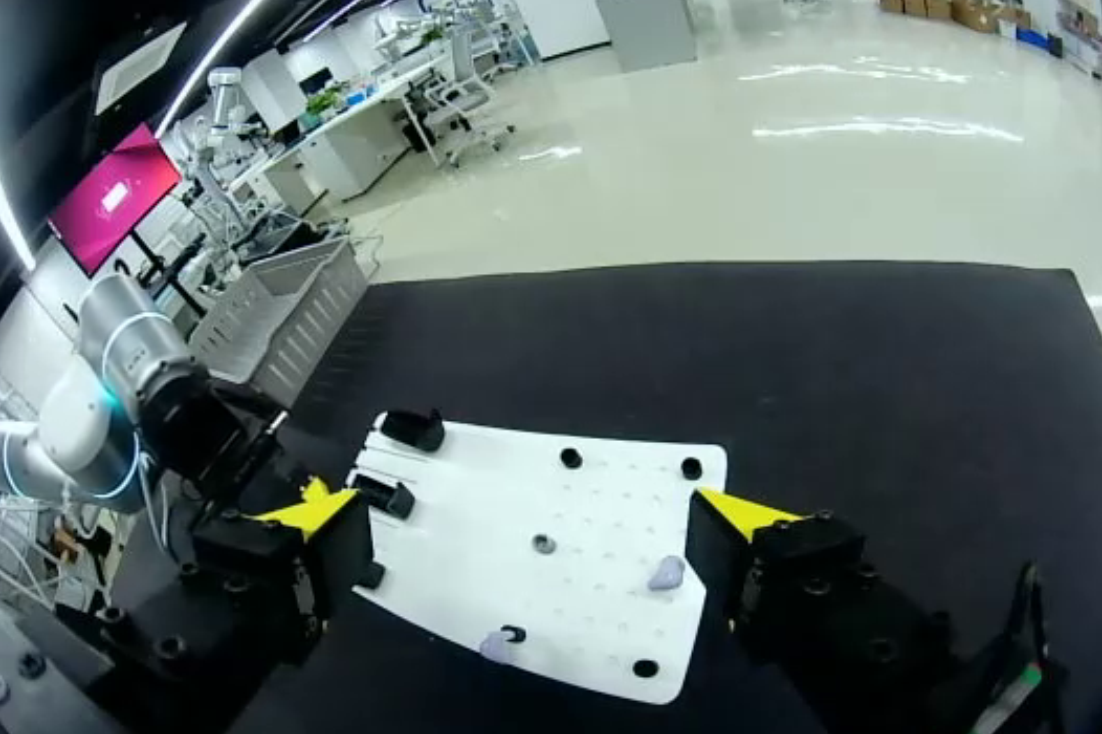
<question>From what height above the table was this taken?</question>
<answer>26.0 centimeters</answer>
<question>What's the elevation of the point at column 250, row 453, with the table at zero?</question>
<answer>9.5 centimeters</answer>
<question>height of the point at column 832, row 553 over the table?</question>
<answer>18.0 centimeters</answer>
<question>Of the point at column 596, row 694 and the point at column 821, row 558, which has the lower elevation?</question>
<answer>the point at column 596, row 694</answer>
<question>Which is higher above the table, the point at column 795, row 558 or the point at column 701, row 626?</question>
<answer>the point at column 795, row 558</answer>
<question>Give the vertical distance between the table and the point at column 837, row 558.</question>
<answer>17.8 centimeters</answer>
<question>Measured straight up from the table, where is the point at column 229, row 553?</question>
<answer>22.0 centimeters</answer>
